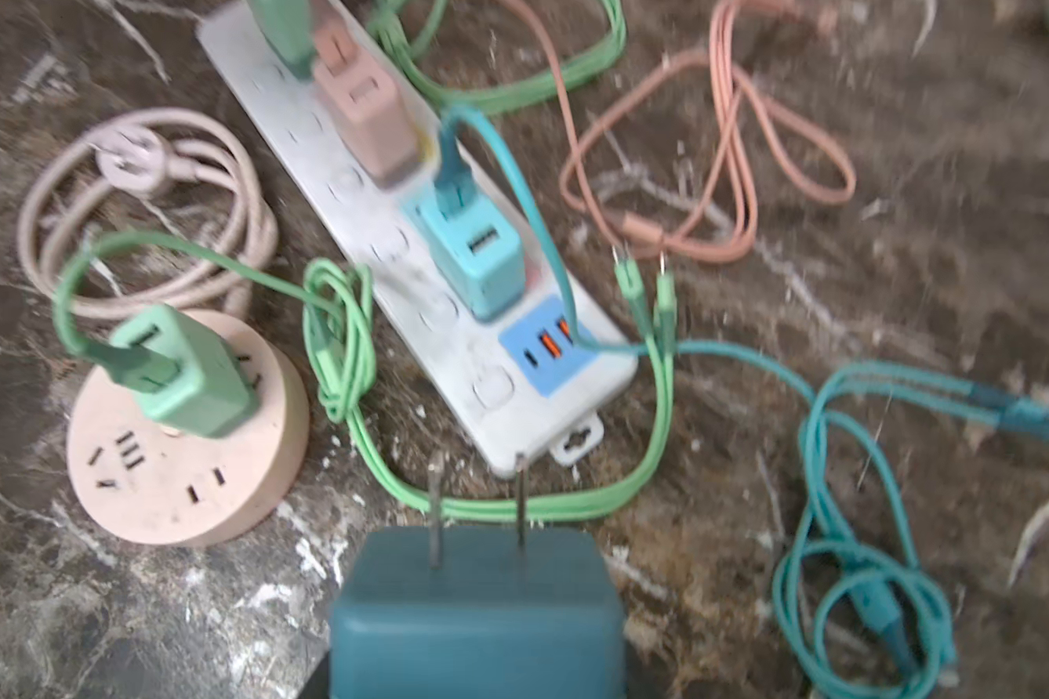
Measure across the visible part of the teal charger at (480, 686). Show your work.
True span ≈ 3.9 cm
Edges: (331, 686), (623, 686)
Apparent span = 623 - 331 = 292 px
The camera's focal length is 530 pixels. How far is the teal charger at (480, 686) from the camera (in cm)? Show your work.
Distance = focal length · true span / apparent span = 530 · 3.9 / 292 = 7.1 cm
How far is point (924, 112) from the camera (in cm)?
28.7
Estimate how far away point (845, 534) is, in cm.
21.6
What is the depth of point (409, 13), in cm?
33.8
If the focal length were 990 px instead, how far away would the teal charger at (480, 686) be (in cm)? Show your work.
Distance = focal length · true span / apparent span = 990 · 3.9 / 292 = 13.2 cm
